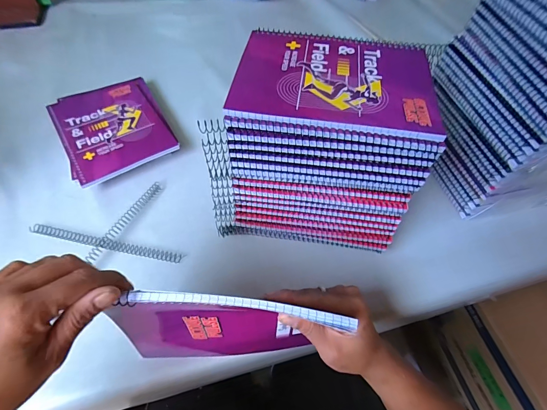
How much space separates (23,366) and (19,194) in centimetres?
36.6

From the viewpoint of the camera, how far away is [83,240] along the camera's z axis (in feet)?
1.328

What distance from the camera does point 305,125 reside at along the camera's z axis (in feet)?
0.915

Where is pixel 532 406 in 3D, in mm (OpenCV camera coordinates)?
(534, 416, 640)

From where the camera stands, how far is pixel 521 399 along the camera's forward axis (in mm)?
660

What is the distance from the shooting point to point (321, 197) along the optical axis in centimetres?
34.8

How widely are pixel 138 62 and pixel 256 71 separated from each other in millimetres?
559

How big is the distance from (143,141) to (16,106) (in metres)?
0.292

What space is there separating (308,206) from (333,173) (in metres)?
0.063

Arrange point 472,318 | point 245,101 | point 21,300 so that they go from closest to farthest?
1. point 21,300
2. point 245,101
3. point 472,318

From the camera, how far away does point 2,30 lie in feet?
2.235

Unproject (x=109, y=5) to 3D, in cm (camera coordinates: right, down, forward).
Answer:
(-40.4, -49.1, 76.5)

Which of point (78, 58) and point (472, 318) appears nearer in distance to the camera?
point (78, 58)

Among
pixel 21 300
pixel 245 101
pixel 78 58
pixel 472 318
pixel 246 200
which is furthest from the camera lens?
pixel 472 318

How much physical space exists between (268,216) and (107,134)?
11.95 inches

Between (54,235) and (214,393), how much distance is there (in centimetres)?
31.6

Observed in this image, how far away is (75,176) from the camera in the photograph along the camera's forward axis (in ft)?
1.518

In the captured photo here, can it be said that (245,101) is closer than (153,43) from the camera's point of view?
Yes

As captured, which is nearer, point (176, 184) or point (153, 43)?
point (176, 184)

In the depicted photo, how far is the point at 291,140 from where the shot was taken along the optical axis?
0.944ft

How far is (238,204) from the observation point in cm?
37.6

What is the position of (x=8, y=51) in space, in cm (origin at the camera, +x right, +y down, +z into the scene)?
(-55.3, -32.1, 64.7)

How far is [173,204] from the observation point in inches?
17.73
